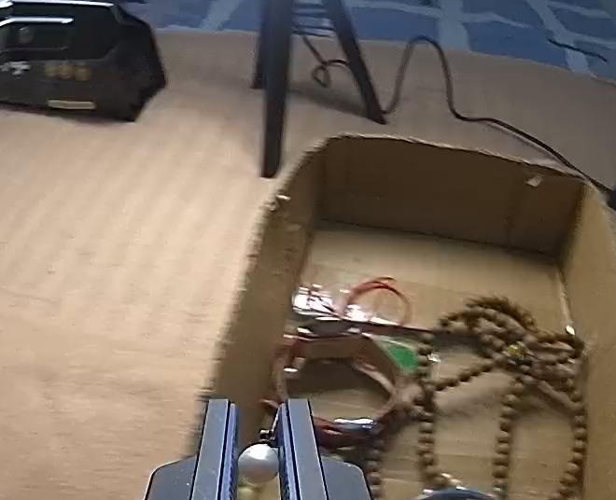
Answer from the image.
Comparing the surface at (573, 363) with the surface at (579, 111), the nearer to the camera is the surface at (573, 363).
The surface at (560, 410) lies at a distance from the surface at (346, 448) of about 112 millimetres.
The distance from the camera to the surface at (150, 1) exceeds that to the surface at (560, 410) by 436 millimetres.
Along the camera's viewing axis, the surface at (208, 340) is 294 millimetres out.
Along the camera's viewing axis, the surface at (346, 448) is 240 millimetres out.
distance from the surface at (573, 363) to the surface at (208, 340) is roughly 193 millimetres
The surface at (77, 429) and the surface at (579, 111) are 489 millimetres apart.
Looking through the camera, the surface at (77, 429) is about 252 millimetres away.
